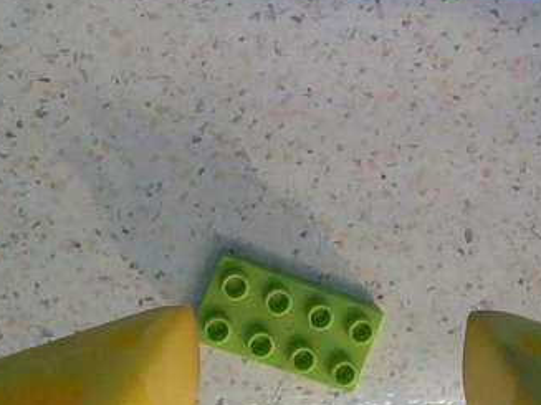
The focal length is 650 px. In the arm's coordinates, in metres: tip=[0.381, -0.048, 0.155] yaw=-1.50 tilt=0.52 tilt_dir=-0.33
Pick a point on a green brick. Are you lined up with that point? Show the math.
Green brick: pixel (295, 321)
Where the gripper would land: (247, 204)
Error right in the picture ≈ 0.016 m
Error up in the picture ≈ -0.041 m
Picture right, in the arm's axes = (cos(yaw), sin(yaw)) = (cos(-1.50), sin(-1.50)) = (0.071, -0.997)
Picture up, in the arm's axes = (-sin(yaw), cos(yaw)) = (0.997, 0.071)
Move = error right × picture right + error up × picture up = 0.016 × (0.071, -0.997) + (-0.041) × (0.997, 0.071) = (-0.040, -0.019) m
Target = tip + move = (0.381, -0.048) + (-0.040, -0.019) = (0.341, -0.067) m
Length of the move = √((-0.040)² + (-0.019)²) = 0.044 m
Lined up (within 0.02 m)? 0.044 ≥ 0.02, so no
